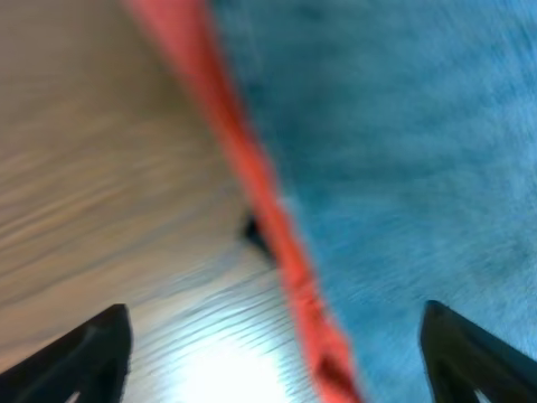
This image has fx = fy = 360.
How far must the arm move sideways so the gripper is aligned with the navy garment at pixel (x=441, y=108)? 0.076 meters right.
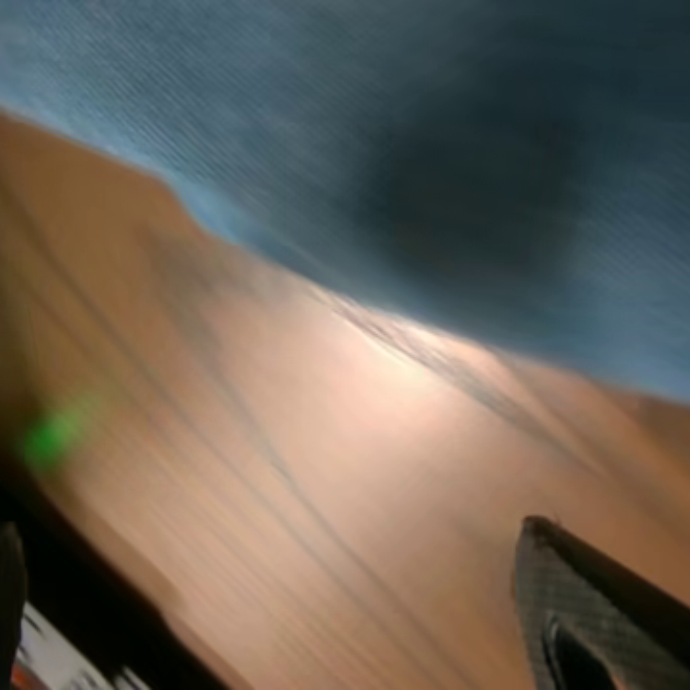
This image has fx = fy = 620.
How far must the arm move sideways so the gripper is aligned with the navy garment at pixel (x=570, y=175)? 0.048 meters right.
